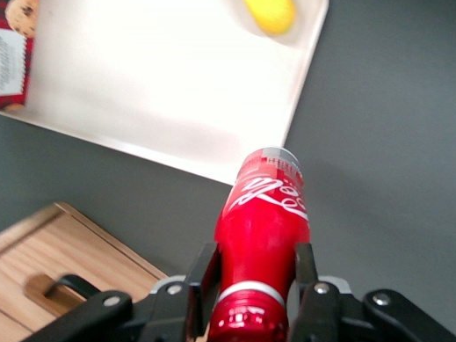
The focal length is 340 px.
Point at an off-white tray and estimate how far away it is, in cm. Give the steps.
Position in the image: (164, 100)
Endpoints: (40, 5), (302, 86)
Apparent span = √((302 − 40)² + (86 − 5)²) = 274 px
Real span ≈ 32.1 cm
Depth = focal length × real span / apparent span = 340 × 32.1 / 274 = 39.8 cm
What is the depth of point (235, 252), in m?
0.141
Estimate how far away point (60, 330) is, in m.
0.092
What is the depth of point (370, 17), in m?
0.383
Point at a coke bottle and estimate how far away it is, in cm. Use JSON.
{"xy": [263, 223], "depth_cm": 15.5}
